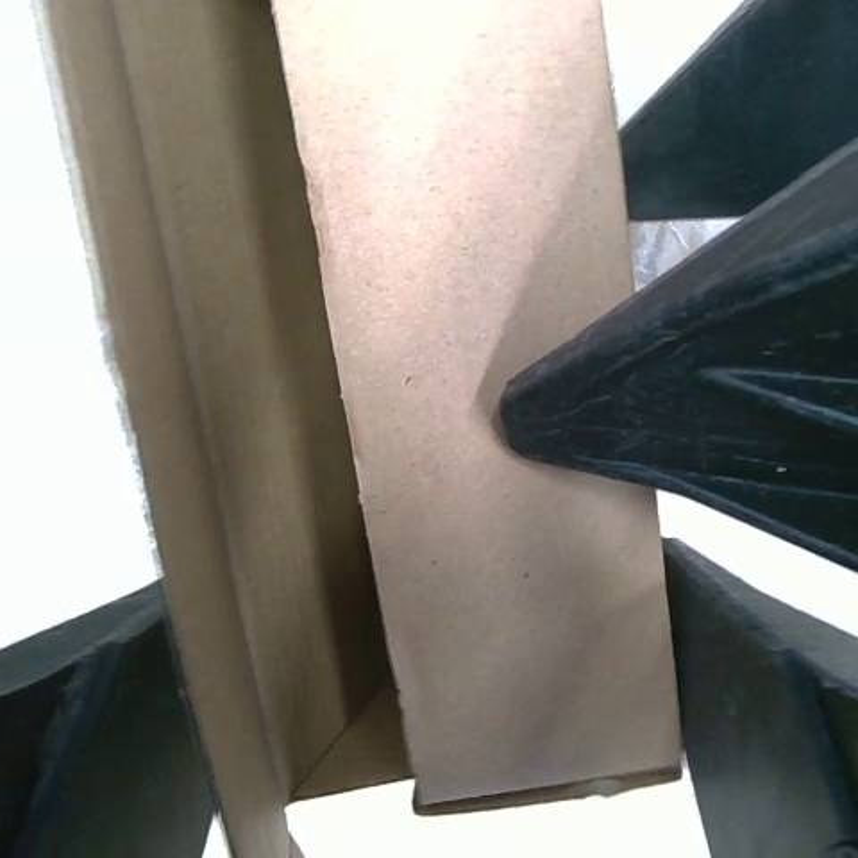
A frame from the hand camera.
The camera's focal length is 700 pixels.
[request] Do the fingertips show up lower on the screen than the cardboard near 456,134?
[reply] yes
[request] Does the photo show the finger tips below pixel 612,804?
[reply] no
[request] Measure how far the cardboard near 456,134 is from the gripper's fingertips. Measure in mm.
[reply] 82
